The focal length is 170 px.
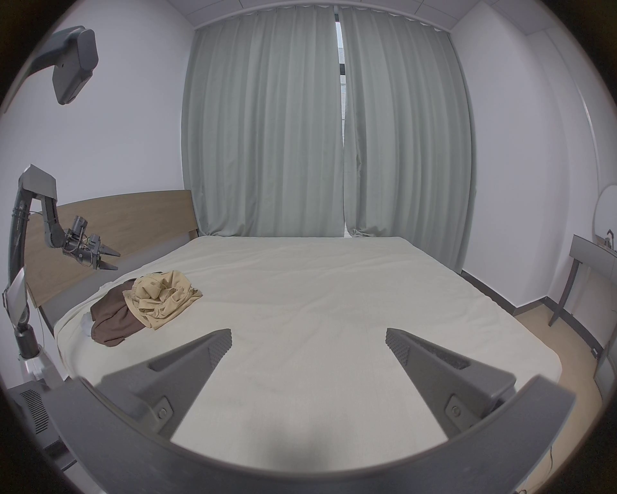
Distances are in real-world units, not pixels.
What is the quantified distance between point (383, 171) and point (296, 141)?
763mm

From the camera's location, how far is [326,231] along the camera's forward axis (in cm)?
148.1

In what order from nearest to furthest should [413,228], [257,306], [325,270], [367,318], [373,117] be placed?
[367,318] → [257,306] → [325,270] → [373,117] → [413,228]

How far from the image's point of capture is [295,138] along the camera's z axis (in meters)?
1.223

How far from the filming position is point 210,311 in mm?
515

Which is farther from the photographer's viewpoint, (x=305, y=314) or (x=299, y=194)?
(x=299, y=194)

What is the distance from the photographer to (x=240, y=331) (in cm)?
43.9

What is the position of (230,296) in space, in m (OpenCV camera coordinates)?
(-0.307, 0.190, 0.606)

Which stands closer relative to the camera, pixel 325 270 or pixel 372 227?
pixel 325 270

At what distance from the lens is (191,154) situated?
48.66 inches

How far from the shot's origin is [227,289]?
25.57 inches

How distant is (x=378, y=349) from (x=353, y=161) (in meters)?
1.314

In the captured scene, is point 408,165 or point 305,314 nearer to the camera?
point 305,314

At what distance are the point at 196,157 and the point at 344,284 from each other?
167.6 centimetres

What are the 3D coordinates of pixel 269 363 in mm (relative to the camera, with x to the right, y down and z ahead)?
(-92, 275, 344)

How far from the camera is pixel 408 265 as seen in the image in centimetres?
85.1

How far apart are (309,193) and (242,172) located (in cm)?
62.8

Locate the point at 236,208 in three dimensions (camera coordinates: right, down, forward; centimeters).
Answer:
(-66.6, -36.0, 144.4)

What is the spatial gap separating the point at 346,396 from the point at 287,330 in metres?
0.239

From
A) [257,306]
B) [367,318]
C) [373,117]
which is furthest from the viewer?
[373,117]

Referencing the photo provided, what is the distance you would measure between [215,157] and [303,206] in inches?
37.23

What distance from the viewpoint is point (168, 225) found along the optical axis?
112.2 cm

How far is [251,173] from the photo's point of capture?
53.40 inches
